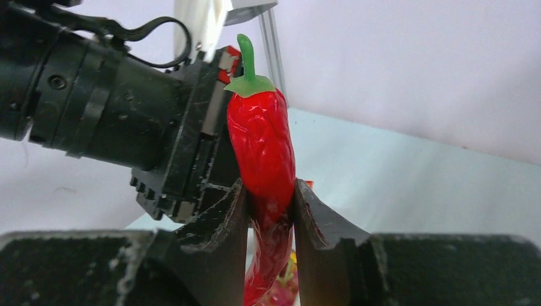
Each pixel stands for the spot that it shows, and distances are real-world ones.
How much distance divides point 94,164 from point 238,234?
0.56 m

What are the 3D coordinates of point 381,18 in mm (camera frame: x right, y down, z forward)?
(225, -283, 565)

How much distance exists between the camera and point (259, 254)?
13.6cm

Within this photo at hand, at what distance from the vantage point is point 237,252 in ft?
0.29

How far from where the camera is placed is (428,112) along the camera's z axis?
603 mm

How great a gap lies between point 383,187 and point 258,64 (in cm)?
49.7

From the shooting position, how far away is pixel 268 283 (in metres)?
0.14

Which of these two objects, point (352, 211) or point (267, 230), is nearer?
point (267, 230)

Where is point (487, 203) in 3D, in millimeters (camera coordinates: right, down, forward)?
(366, 83, 462)

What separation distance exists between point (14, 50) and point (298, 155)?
23.12 inches

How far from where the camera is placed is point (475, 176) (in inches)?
20.27

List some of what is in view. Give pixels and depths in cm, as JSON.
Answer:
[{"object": "red chili", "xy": [261, 150], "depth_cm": 11.3}]

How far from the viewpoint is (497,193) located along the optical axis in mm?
474

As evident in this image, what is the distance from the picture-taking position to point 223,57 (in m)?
0.15

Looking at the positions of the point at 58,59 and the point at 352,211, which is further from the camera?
the point at 352,211

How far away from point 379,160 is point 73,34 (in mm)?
581

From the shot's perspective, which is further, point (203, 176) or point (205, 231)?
point (203, 176)

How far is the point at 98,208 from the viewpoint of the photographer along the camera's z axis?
56.7cm
